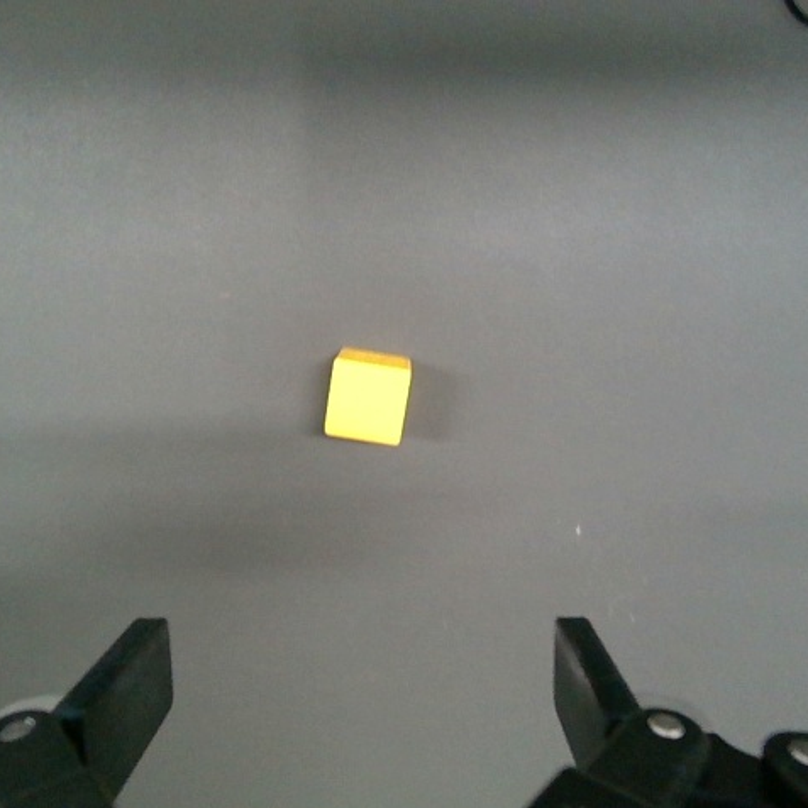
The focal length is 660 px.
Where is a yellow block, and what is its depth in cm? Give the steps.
Position in the image: (371, 381)
Edges: (329, 390), (406, 402)
Span in the image = √((406 - 329)² + (402 - 390)²) = 78 px
True span ≈ 5.0 cm
Distance = focal length × true span / span in the image = 660 × 5.0 / 78 = 42.3 cm
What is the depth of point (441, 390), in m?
0.470
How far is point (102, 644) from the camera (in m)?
0.515
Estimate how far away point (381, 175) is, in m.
0.439
